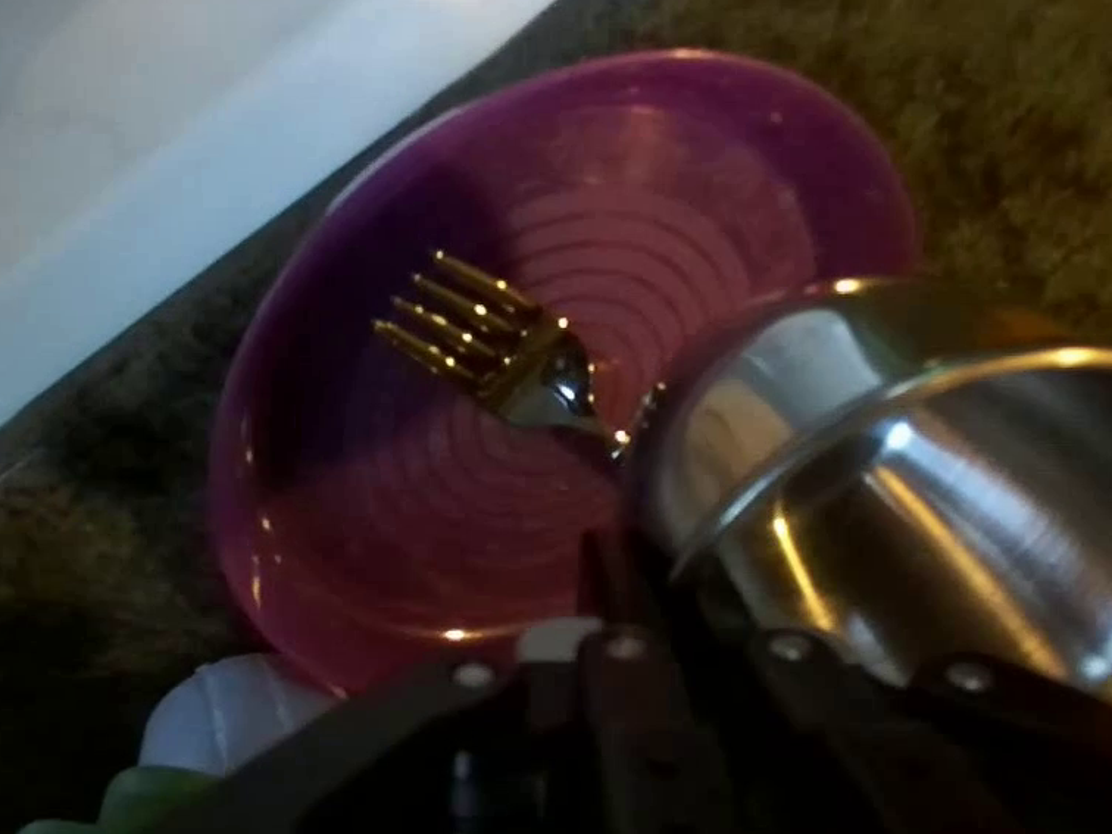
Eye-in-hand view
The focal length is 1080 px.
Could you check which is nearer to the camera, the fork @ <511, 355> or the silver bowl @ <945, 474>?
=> the silver bowl
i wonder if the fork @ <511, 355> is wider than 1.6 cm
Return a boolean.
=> true
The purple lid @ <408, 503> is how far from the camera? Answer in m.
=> 0.279 m
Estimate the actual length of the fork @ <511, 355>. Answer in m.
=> 0.056 m
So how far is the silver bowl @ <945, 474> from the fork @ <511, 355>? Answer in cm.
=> 10.0 cm
